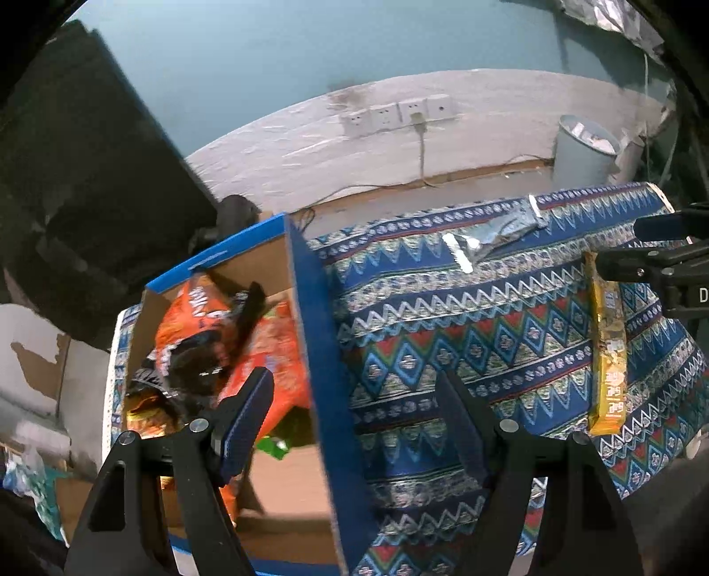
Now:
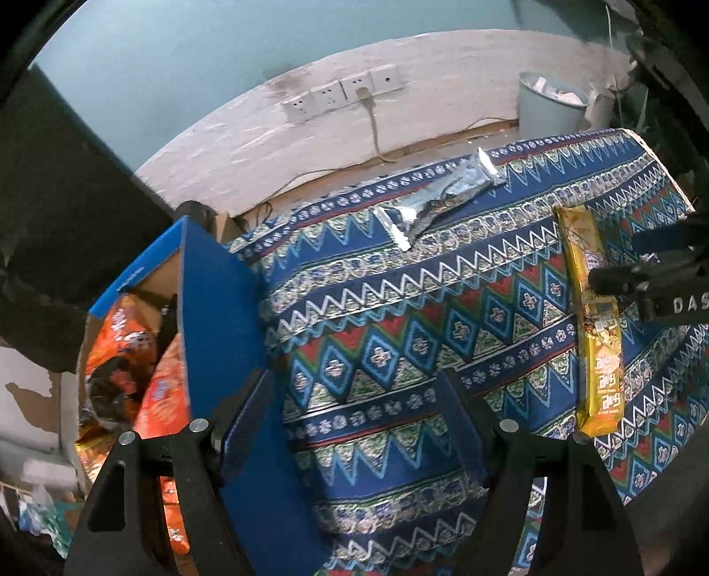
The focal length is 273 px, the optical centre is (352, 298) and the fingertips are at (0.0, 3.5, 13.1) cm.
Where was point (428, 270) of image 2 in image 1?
[484, 291]
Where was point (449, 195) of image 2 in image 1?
[505, 233]
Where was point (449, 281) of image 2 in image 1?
[499, 302]
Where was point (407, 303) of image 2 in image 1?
[467, 316]
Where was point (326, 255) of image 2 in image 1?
[401, 268]
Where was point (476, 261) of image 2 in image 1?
[520, 288]
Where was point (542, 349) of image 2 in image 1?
[565, 364]
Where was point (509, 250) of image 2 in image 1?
[546, 282]
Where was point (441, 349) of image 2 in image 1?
[491, 355]
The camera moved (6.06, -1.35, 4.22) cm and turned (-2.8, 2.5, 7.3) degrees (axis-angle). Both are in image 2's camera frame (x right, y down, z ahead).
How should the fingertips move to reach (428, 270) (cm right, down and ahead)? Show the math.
In image 1: (484, 291)
Lens distortion: too large to triangulate
Depth by eye ≈ 23.6 cm
Right of the camera ≈ 6.8 cm
Down from the camera ≈ -2.6 cm
Offset = (right, down, depth) − fingertips = (6.8, -2.6, 23.6) − (0.0, 3.5, 13.1) = (6.8, -6.1, 10.5) cm
Between the fingers? no
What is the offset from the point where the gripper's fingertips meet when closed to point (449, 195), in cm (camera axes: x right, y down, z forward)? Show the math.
In image 1: (505, 233)
Lens distortion: too large to triangulate
Depth by eye ≈ 23.0 cm
Right of the camera ≈ 9.0 cm
Down from the camera ≈ -9.6 cm
Offset = (right, down, depth) − fingertips = (9.0, -9.6, 23.0) − (0.0, 3.5, 13.1) = (9.0, -13.1, 9.9) cm
Between the fingers? no
